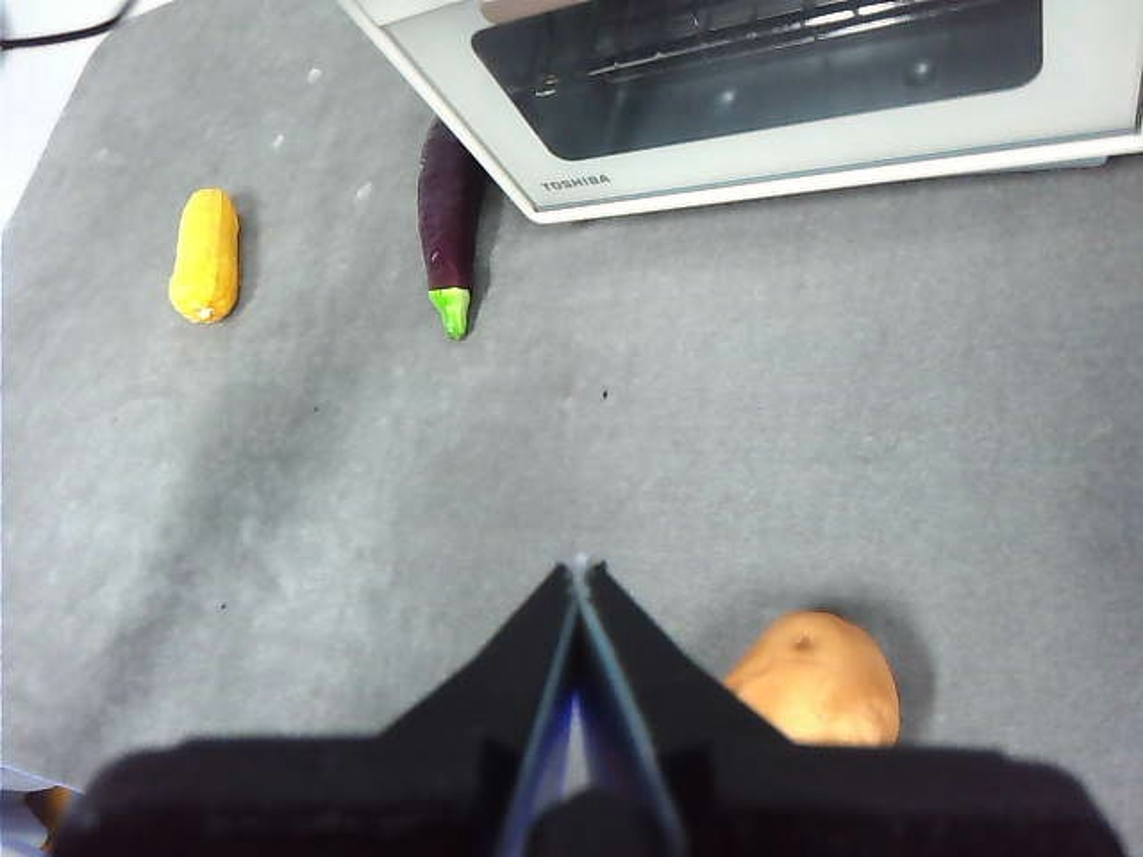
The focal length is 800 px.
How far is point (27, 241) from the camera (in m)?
0.821
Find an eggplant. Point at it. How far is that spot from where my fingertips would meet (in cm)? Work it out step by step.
Where the fingertips would meet: at (584, 581), depth ≈ 13.4 cm
Eggplant: at (450, 186), depth ≈ 50.2 cm
Ahead = object depth − fingertip depth = 50.2 − 13.4 = 36.8 cm
Right of the fingertips ≈ -8.4 cm
Down from the fingertips ≈ -17.5 cm
Distance = √(ahead² + right² + down²) = √(36.8² + (-8.4)² + (-17.5)²) = 41.6 cm
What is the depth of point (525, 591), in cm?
41.1
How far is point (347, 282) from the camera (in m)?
0.566
